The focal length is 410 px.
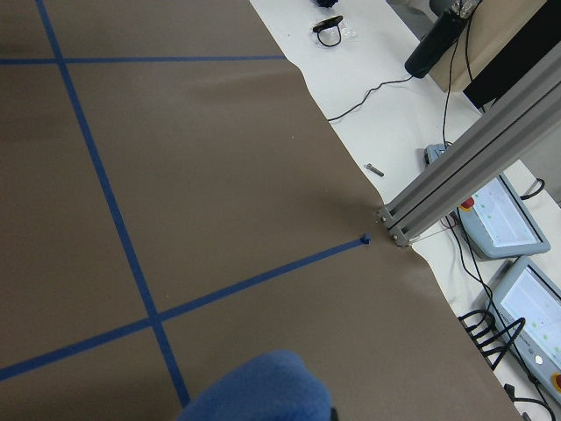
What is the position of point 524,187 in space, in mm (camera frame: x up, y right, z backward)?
(58, 644, -1073)

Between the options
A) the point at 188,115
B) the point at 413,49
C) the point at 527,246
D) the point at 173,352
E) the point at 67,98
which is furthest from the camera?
the point at 413,49

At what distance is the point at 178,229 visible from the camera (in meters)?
0.507

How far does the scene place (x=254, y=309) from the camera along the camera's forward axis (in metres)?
0.487

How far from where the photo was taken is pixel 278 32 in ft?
3.389

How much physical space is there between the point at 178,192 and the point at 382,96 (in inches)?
27.98

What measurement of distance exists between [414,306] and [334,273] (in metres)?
0.129

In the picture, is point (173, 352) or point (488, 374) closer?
point (173, 352)

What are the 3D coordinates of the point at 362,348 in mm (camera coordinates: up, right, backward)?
(-176, 102, -513)

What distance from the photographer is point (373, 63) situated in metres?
1.129

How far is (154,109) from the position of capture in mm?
600

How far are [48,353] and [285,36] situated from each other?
0.901 metres

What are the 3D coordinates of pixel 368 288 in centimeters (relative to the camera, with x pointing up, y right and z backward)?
(-11.2, 12.2, -56.7)

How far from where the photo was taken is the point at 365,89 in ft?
3.421

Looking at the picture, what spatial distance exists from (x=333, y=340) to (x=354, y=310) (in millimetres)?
56

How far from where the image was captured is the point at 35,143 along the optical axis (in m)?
0.498

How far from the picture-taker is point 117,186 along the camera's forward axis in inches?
20.00

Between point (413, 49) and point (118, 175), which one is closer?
point (118, 175)

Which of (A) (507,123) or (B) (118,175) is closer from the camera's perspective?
(A) (507,123)

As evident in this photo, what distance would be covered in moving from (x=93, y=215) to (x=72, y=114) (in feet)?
0.526

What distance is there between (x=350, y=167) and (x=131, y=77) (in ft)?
1.232

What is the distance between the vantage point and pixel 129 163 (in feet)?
1.746

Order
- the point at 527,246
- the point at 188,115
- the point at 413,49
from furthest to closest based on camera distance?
the point at 413,49, the point at 527,246, the point at 188,115
